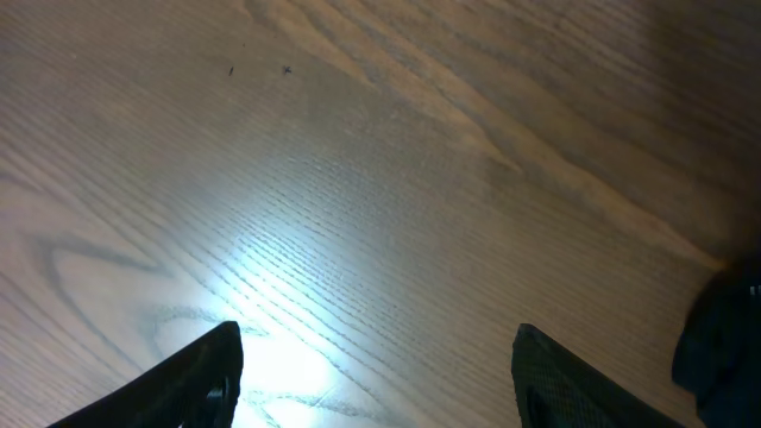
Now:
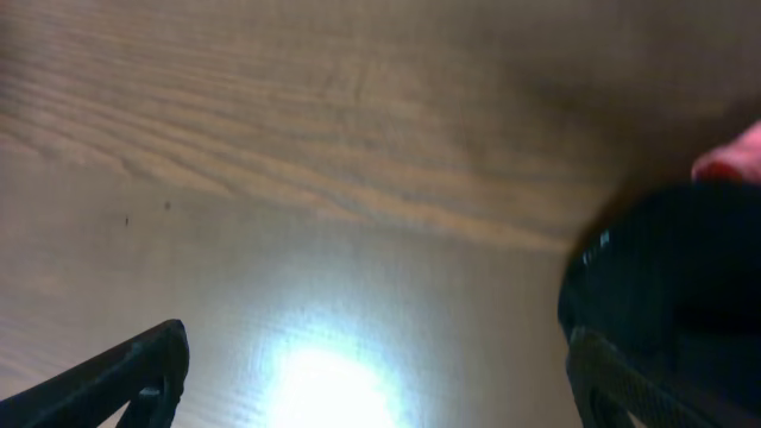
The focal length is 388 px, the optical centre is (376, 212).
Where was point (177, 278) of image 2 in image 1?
[274, 156]
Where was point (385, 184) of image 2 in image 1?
[551, 134]
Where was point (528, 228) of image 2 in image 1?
[685, 234]
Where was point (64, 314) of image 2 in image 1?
[127, 152]
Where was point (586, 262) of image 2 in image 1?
[757, 292]
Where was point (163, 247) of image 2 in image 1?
[267, 116]
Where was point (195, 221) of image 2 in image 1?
[315, 99]
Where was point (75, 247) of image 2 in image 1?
[159, 80]
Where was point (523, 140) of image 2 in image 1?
[723, 140]
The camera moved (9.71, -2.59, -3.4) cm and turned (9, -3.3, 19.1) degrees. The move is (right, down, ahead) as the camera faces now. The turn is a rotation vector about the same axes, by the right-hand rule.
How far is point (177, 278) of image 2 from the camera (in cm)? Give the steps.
Match in image 1: (274, 156)
Lens distortion: small
With the camera's turn undone = (274, 156) rotated by (-9, 3.3, -19.1) degrees = (295, 249)
Shift in x = 295 - 177 = 118 px
Pixels from centre = 295 - 376 = -81 px
Depth = (focal length * move right - pixels from centre * move ahead) / shift = (388 * 9.71 - (-81) * (-3.4)) / 118 = (3767.48 - 275.4) / 118 = 3492.08 / 118 = 29.6 cm
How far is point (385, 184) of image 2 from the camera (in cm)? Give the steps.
Match in image 1: (551, 134)
Lens distortion: small
With the camera's turn undone = (551, 134) rotated by (-9, 3.3, -19.1) degrees = (547, 138)
Shift in x = 547 - 385 = 162 px
Pixels from centre = 547 - 376 = 171 px
Depth = (focal length * move right - pixels from centre * move ahead) / shift = (388 * 9.71 - 171 * (-3.4)) / 162 = (3767.48 - (-581.4)) / 162 = 4348.88 / 162 = 26.8 cm
